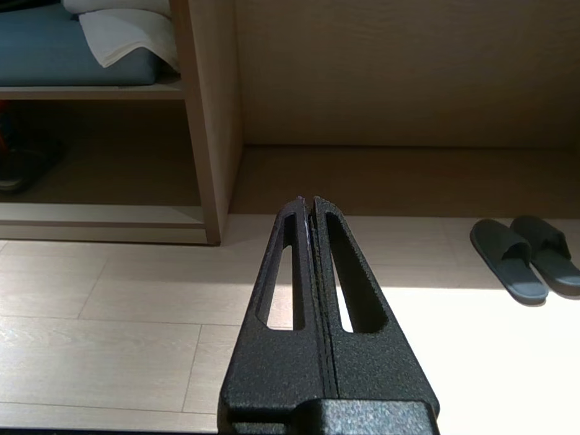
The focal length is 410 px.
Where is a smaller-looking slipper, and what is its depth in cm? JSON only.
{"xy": [501, 245], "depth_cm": 99.7}
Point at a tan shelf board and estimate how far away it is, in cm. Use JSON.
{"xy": [165, 90], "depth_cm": 82.4}
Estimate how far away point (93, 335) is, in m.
0.881
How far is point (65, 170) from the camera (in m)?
1.246
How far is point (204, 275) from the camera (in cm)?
100.5
